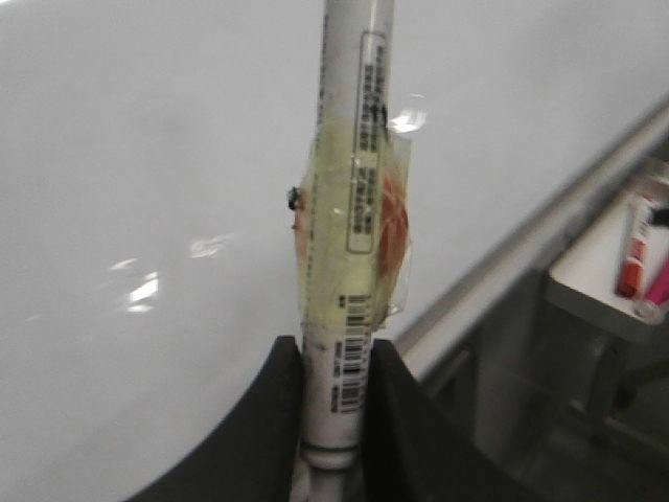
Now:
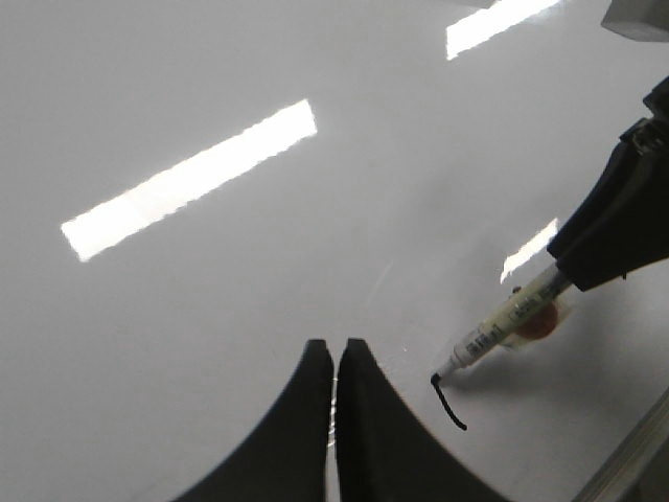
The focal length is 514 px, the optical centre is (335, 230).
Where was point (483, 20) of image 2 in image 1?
out of view
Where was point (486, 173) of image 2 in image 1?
out of view
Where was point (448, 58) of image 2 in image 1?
out of view
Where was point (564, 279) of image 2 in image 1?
moved
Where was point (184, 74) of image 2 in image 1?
out of view
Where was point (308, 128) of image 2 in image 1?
out of view
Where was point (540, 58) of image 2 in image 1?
out of view
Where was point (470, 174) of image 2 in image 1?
out of view
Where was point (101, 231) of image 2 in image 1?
out of view
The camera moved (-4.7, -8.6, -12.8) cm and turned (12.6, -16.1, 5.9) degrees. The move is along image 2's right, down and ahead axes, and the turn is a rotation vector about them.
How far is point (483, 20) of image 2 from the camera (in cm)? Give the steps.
In image 1: out of view, so can't triangulate
Depth by eye ≈ 46.8 cm
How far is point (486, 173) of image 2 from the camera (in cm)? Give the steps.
In image 1: out of view, so can't triangulate
Depth by eye ≈ 39.6 cm
